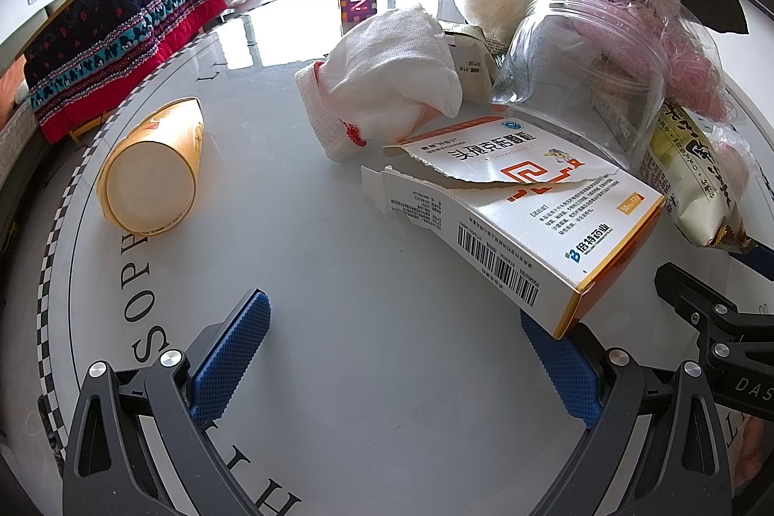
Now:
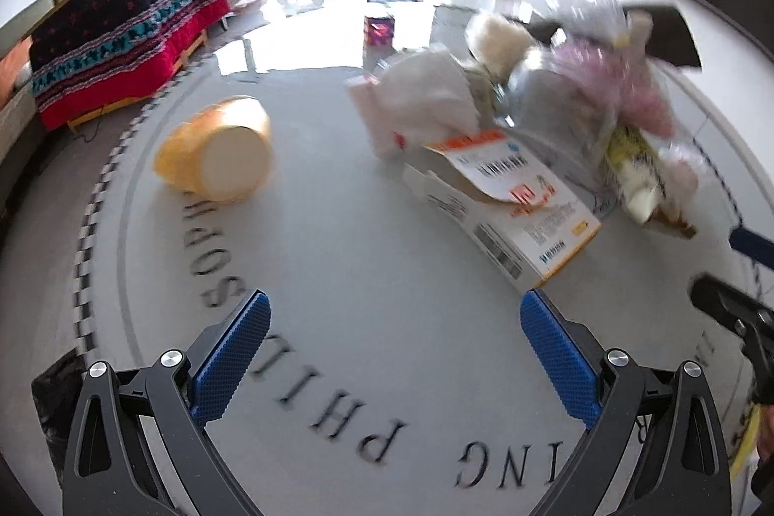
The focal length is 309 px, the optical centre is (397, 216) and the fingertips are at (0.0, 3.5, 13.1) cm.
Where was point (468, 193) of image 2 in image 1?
[439, 182]
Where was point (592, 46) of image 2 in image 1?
out of view
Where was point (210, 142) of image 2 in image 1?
[119, 164]
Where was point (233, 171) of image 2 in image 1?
[153, 196]
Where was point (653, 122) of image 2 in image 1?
[702, 96]
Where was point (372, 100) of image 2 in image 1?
[317, 81]
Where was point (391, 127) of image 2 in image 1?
[342, 114]
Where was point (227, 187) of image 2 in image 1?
[149, 215]
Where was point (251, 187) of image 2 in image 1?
[181, 211]
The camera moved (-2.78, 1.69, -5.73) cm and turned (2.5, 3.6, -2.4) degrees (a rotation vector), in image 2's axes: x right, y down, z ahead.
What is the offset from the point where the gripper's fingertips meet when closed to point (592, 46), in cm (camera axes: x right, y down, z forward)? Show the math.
Same point in image 1: out of view, so can't triangulate
Depth ≈ 17.1 cm
Right of the camera ≈ 14.7 cm
Down from the camera ≈ -12.8 cm
Offset = (right, down, depth) − fingertips = (14.7, -12.8, 17.1) − (0.0, 3.5, 13.1) = (14.7, -16.3, 4.0) cm
Between the fingers? no
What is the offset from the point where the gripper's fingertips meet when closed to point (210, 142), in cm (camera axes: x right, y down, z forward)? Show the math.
Same point in image 1: (119, 164)
Lens distortion: too large to triangulate
Depth ≈ 15.1 cm
Right of the camera ≈ -10.8 cm
Down from the camera ≈ -4.3 cm
Offset = (right, down, depth) − fingertips = (-10.8, -4.3, 15.1) − (0.0, 3.5, 13.1) = (-10.8, -7.8, 2.0) cm
Between the fingers? no
